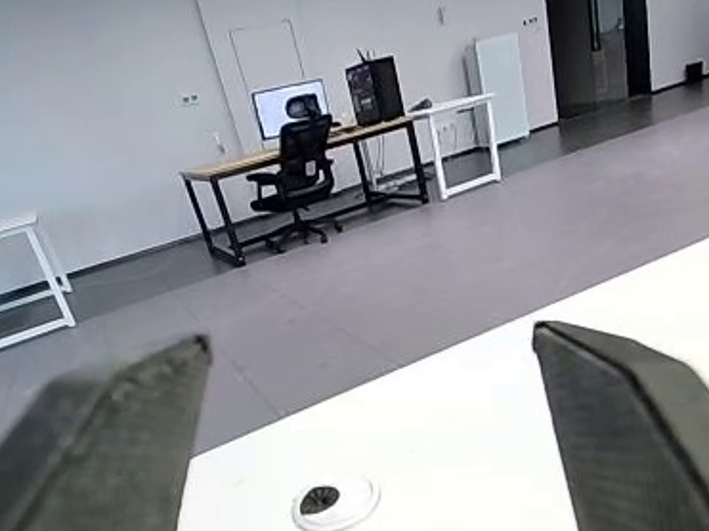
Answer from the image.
1. Which one is closer to the lens, the spot at pixel (257, 478) or the spot at pixel (392, 388), in this image?
The spot at pixel (257, 478)
2. Say how far the spot at pixel (392, 388) is from the spot at pixel (257, 478).
14.5 centimetres
3. What is the true 3D distance from the spot at pixel (461, 514) to the spot at pixel (367, 514)?
6.0 centimetres
4. Can you see whether the spot at pixel (461, 514) or the spot at pixel (67, 495) is farther from the camera?
The spot at pixel (461, 514)
5. Need depth of the spot at pixel (507, 358) from the camera.
52.0 centimetres
6. Between the spot at pixel (306, 415) and the spot at pixel (367, 514), what's closest to the camera?
The spot at pixel (367, 514)
7. Roughly how far is the spot at pixel (507, 358) from the spot at pixel (306, 415) in the actual scene?
18.7 centimetres
